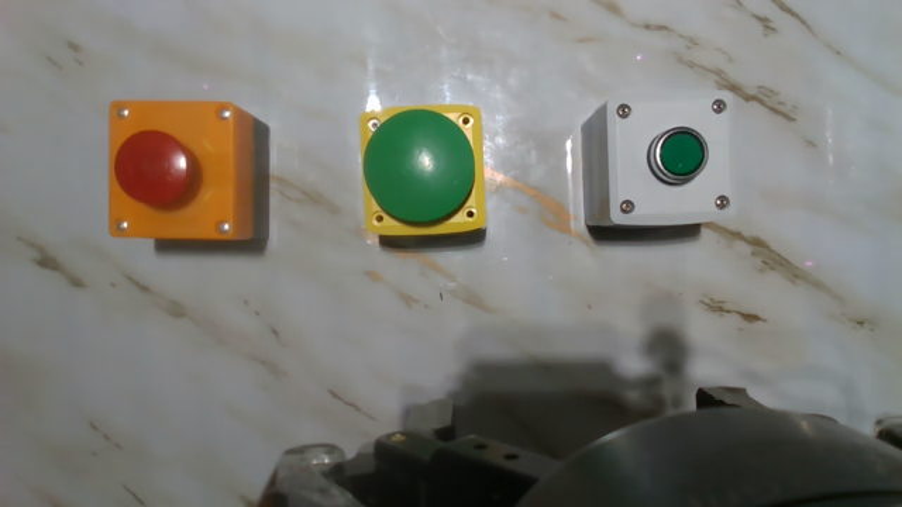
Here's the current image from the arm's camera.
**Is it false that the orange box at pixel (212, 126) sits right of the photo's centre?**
yes

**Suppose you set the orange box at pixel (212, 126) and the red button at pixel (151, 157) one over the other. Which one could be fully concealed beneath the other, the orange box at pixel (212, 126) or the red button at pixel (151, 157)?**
the red button

